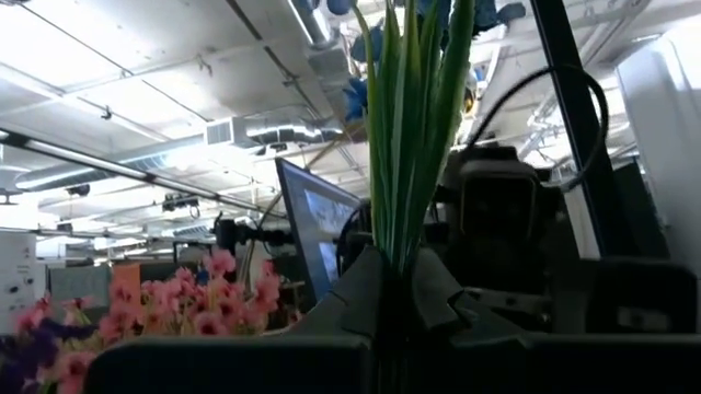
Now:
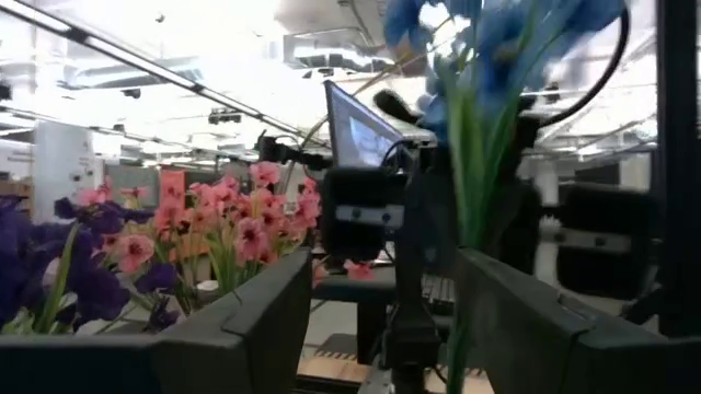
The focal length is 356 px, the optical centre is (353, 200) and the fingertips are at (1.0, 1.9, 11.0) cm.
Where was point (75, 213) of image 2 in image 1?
[2, 346]
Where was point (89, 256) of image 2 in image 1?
[21, 389]
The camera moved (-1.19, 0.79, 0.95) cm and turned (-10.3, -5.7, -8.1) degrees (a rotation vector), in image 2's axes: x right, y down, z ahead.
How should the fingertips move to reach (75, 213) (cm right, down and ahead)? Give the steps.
In image 1: (2, 346)
Lens distortion: small
Without the rotation = (2, 346) rotated by (10.3, 5.7, 8.1) degrees = (67, 226)
Parallax in y = 226 − 213 = 13 px
Pixels from centre = 226 − 200 = 26 px
Depth = (focal length × move down − pixels from centre × move ahead) / parallax = (356 × 0.79 − 26 × 0.95) / 13 = (281.24 − 24.7) / 13 = 256.54 / 13 = 19.7 cm
Right of the camera ≈ -15.6 cm
Down from the camera ≈ 0.8 cm
From the fingertips = (right, down, depth) − fingertips = (-15.6, 0.8, 19.7) − (1.0, 1.9, 11.0) = (-16.6, -1.1, 8.7) cm
Would the fingertips close on that exact spot? no
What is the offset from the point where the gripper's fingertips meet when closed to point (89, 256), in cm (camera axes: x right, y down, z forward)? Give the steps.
In image 1: (21, 389)
Lens distortion: small
Without the rotation = (21, 389) rotated by (10.3, 5.7, 8.1) degrees = (83, 264)
Parallax in y = 264 − 256 = 8 px, too small to triangulate
Estimated depth ≈ 20.1 cm
Right of the camera ≈ -15.1 cm
Down from the camera ≈ 3.2 cm
From the fingertips = (right, down, depth) − fingertips = (-15.1, 3.2, 20.1) − (1.0, 1.9, 11.0) = (-16.1, 1.3, 9.1) cm
Would the fingertips close on that exact spot? no
